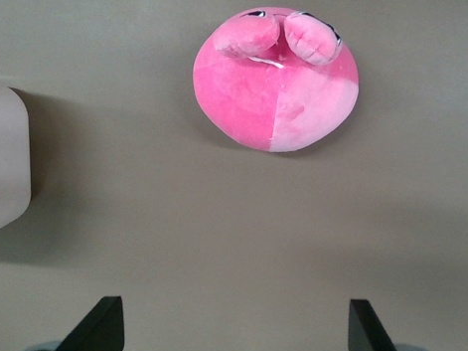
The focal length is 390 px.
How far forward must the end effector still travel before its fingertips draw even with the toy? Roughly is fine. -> Approx. 23 cm.
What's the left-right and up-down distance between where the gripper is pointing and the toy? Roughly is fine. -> Right: 2 cm and up: 12 cm.
